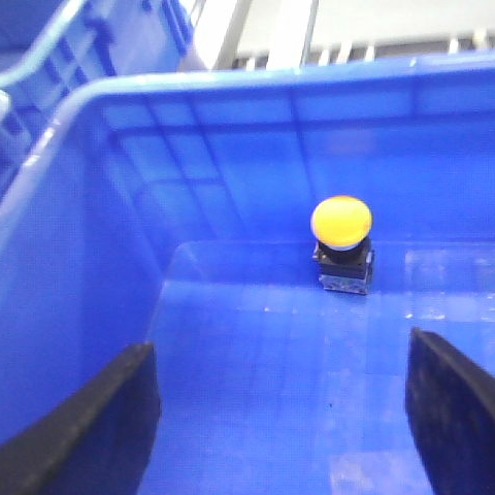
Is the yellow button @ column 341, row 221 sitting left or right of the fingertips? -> Should be right.
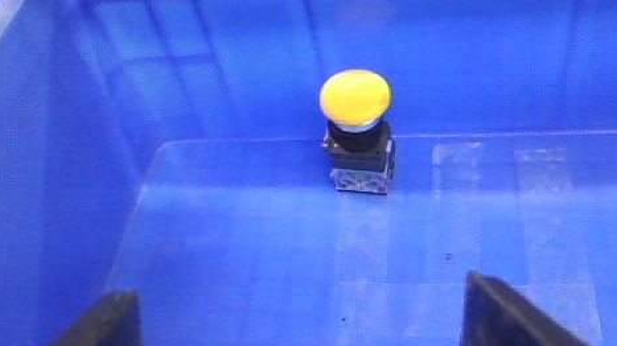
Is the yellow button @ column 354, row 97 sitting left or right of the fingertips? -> Should be right.
